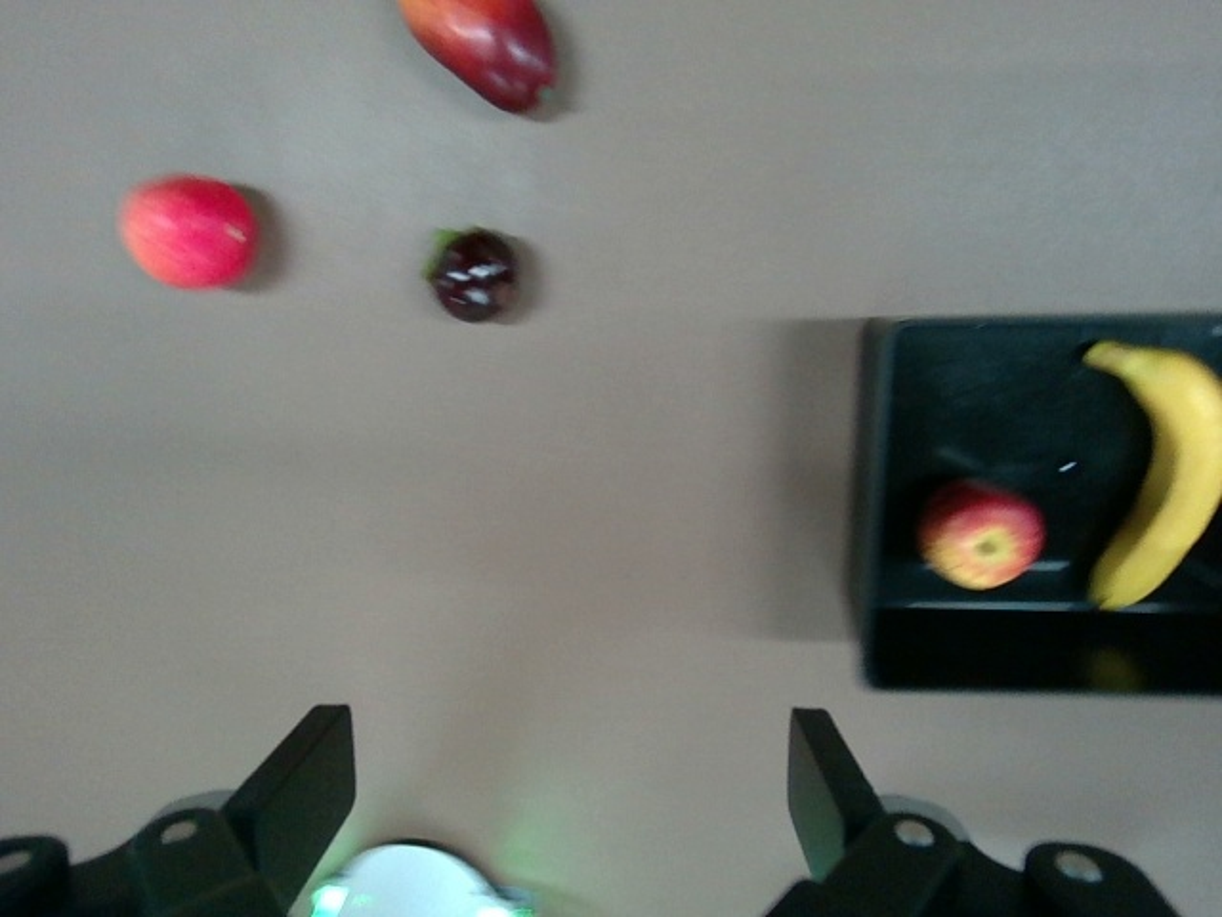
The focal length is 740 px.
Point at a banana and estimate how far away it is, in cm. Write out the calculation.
Pixel: (1177, 390)
Edge pixels: (1151, 349), (1157, 586)
Apparent span = √((1157 − 1151)² + (586 − 349)²) = 237 px
Real span ≈ 16.3 cm
Depth = focal length × real span / apparent span = 740 × 16.3 / 237 = 50.9 cm
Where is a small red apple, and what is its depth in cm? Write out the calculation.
Pixel: (982, 530)
Edge pixels: (961, 584), (998, 488)
Apparent span = √((998 − 961)² + (584 − 488)²) = 103 px
Real span ≈ 6.8 cm
Depth = focal length × real span / apparent span = 740 × 6.8 / 103 = 48.9 cm
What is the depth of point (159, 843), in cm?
10.1
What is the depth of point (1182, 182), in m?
0.470
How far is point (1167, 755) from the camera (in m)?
0.587
